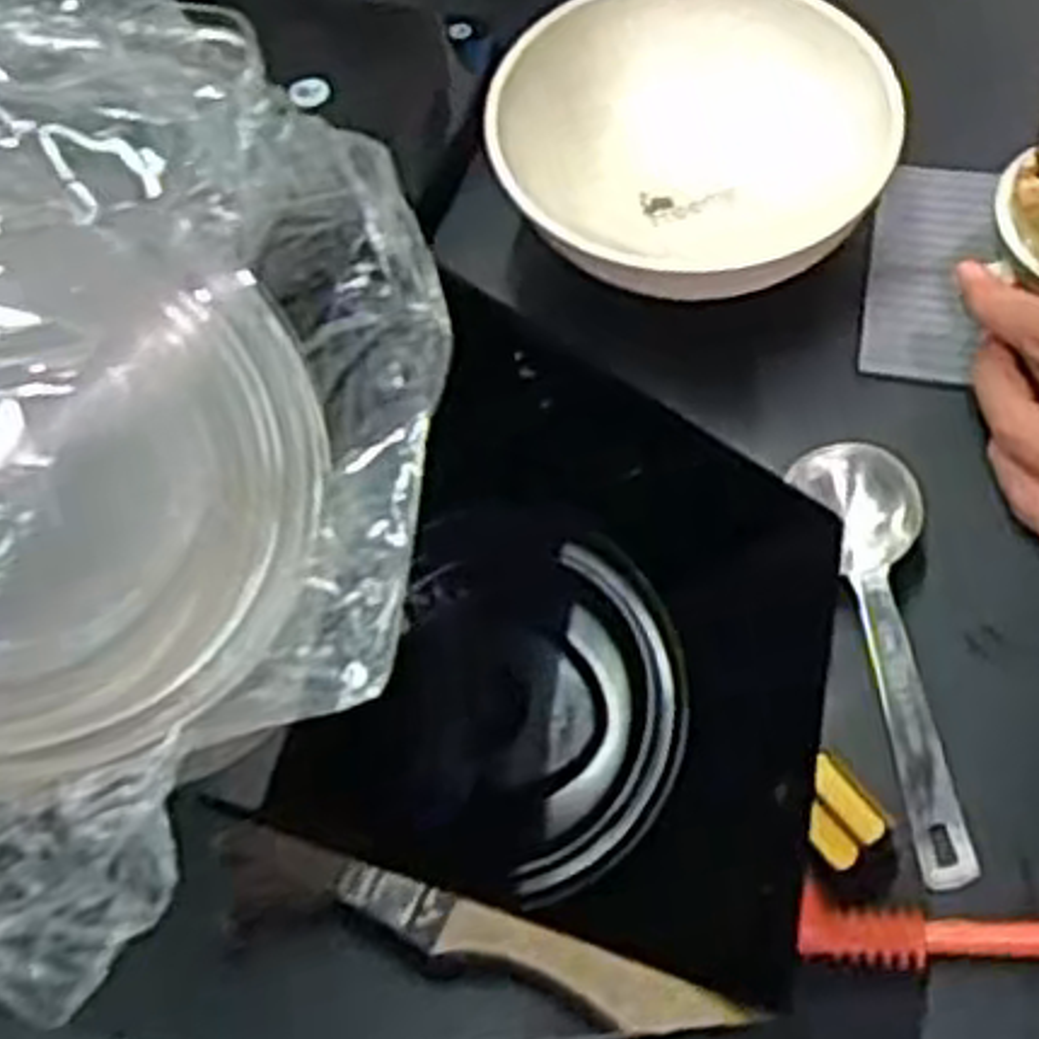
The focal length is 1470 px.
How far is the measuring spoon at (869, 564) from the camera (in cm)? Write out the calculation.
Opposite edges: (835, 442), (979, 877)
Real size across the view ≈ 13.6 cm
Size in the image = √((979 − 835)² + (877 − 442)²) = 458 px
Depth = focal length × real size / size in the image = 1470 × 13.6 / 458 = 43.7 cm
